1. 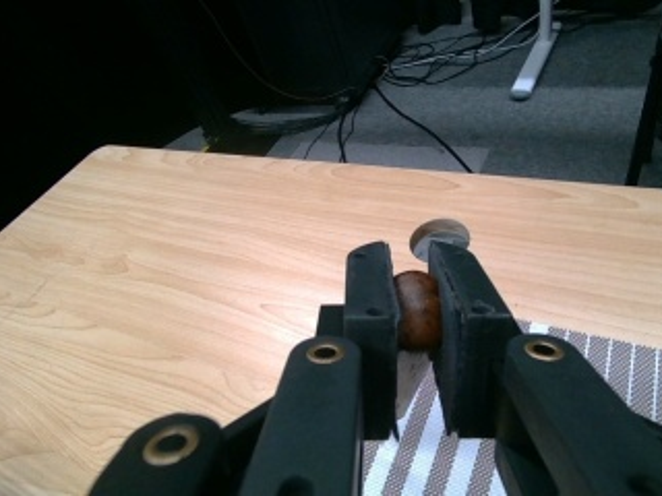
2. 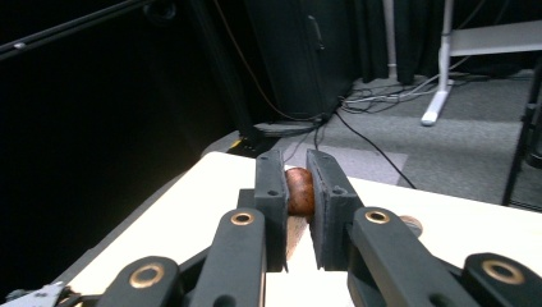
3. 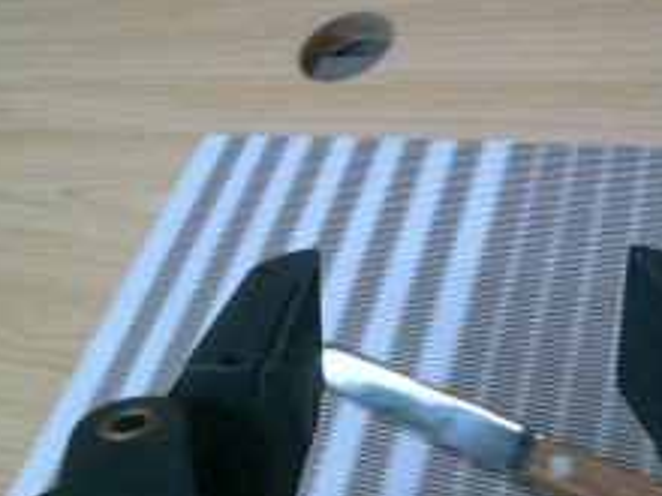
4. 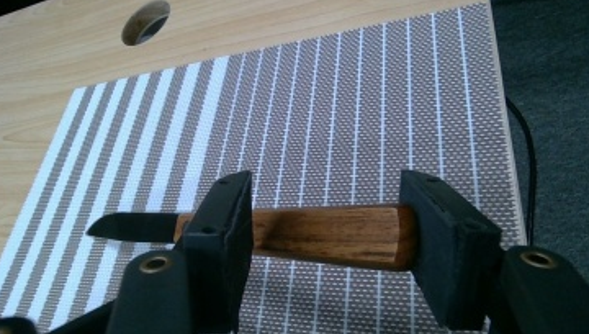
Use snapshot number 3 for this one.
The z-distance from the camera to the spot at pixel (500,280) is 22 cm.
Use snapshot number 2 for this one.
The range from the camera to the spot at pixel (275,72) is 168 cm.
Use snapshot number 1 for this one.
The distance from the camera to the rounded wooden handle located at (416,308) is 9 cm.
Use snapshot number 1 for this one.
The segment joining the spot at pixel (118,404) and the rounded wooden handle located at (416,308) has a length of 34 cm.
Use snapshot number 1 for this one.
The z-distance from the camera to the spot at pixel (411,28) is 207 cm.
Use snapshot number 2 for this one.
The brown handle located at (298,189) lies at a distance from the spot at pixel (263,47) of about 163 cm.
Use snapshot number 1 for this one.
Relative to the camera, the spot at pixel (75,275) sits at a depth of 49 cm.
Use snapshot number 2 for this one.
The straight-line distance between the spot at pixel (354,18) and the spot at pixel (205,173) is 171 cm.
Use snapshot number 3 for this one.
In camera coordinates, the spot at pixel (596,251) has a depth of 21 cm.
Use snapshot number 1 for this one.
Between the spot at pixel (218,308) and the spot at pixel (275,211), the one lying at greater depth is the spot at pixel (275,211).
